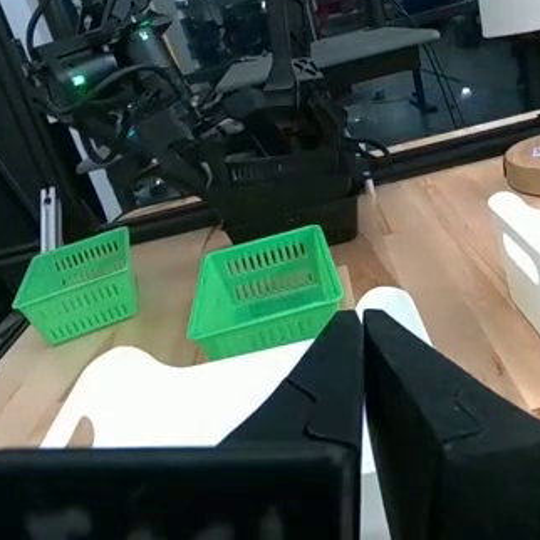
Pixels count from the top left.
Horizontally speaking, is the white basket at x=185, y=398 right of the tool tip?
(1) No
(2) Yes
1
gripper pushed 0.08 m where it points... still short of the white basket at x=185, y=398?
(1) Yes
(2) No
1
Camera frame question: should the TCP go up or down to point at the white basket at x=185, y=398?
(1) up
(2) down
2
